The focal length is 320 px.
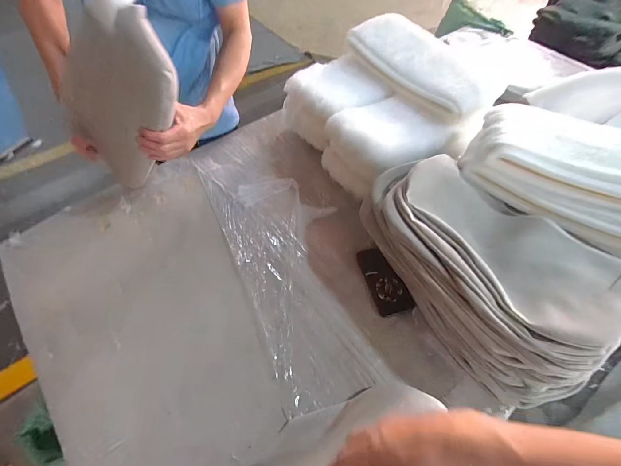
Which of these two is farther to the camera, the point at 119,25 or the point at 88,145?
the point at 88,145

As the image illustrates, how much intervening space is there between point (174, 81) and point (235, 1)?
31.9 cm

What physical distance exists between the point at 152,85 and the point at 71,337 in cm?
51.4

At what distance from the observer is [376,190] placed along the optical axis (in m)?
0.69

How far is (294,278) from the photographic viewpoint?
0.73m

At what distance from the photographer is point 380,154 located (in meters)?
0.74

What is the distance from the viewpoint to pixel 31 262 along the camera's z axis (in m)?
0.77

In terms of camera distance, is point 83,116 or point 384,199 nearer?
point 384,199

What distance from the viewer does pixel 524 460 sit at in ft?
0.95

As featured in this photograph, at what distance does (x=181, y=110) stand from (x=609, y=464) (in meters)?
0.79

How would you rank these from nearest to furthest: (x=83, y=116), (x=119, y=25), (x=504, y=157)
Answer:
(x=119, y=25) → (x=504, y=157) → (x=83, y=116)

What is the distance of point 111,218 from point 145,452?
1.776 feet

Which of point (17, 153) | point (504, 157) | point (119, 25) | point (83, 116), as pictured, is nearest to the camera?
point (119, 25)

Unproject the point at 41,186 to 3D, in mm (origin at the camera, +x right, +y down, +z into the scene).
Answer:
(-1560, -271, 1913)

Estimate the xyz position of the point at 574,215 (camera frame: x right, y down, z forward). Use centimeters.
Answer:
(54.9, -3.6, 65.8)

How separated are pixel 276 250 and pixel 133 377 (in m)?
0.38

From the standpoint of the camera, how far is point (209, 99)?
2.395ft

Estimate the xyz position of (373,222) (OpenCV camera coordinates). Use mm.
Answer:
(137, -23, 695)

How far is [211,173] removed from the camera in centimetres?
91.6

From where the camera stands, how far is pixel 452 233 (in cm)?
59.7

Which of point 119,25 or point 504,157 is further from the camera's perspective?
point 504,157

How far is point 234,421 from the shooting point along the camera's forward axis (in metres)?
0.58

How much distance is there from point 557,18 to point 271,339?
93.80 inches
